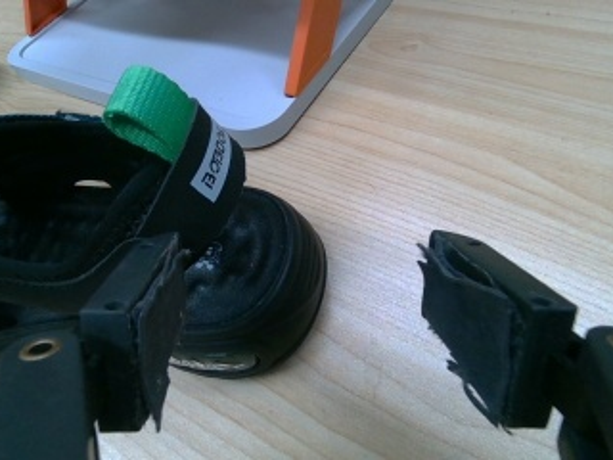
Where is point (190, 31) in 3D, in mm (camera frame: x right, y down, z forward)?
(-77, -131, 269)

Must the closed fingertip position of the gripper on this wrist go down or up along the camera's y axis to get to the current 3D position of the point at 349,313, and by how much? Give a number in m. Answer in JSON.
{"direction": "down", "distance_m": 0.025}

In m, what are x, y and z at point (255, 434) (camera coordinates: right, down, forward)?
(-0.017, 0.069, 0.140)

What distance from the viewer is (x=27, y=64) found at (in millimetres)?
279

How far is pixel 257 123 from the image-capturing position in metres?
0.205

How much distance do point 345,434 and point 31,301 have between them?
4.14 inches

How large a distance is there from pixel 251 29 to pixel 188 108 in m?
0.180

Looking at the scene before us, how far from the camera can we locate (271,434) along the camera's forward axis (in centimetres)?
13.9

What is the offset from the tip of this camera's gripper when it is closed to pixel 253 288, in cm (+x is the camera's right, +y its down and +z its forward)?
(-1.6, 1.3, 2.3)

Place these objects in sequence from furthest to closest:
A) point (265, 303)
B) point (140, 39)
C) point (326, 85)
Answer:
point (140, 39) > point (326, 85) > point (265, 303)

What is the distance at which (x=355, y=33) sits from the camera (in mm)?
247

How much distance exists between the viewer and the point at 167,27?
0.910ft

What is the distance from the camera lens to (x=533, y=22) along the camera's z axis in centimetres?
24.1

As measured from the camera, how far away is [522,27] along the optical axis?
24.0cm

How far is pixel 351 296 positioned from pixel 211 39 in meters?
0.192

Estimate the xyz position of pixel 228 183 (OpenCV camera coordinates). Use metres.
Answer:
(-0.021, -0.013, 0.111)

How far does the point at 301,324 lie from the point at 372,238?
0.053 meters

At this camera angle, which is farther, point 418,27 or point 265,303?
point 418,27

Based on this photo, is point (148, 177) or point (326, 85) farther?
point (326, 85)

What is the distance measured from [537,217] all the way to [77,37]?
0.315 meters

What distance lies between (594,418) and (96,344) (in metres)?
0.075

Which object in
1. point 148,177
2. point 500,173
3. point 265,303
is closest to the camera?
point 148,177

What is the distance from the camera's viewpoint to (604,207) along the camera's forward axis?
0.565 feet

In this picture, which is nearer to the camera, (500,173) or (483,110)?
(500,173)

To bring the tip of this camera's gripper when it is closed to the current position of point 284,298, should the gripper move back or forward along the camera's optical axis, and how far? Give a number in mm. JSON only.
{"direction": "forward", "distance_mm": 23}

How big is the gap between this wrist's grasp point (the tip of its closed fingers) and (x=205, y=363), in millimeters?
57

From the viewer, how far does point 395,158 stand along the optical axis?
200 mm
